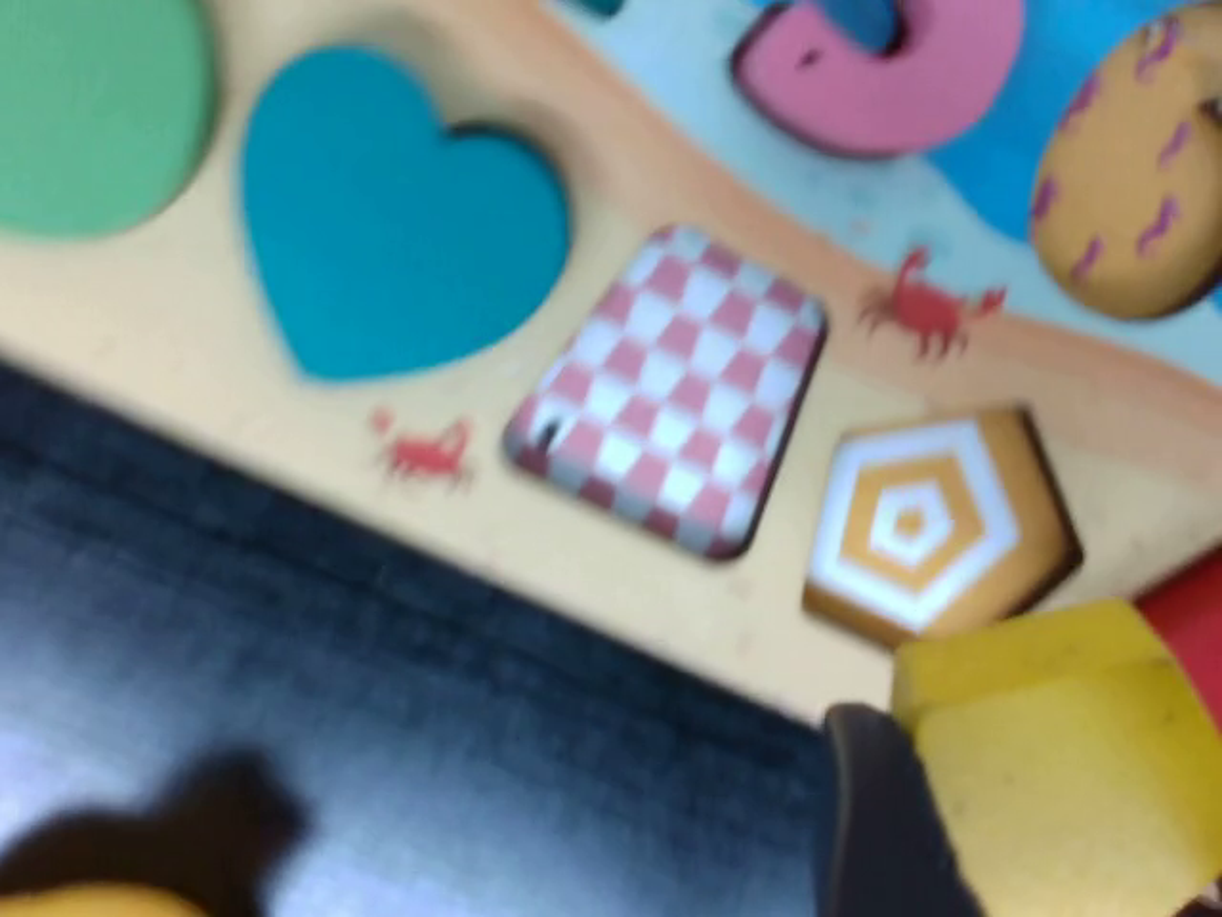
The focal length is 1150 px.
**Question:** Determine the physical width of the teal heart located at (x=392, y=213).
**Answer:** 3.0 cm.

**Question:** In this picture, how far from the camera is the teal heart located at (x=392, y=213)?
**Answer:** 11.5 cm.

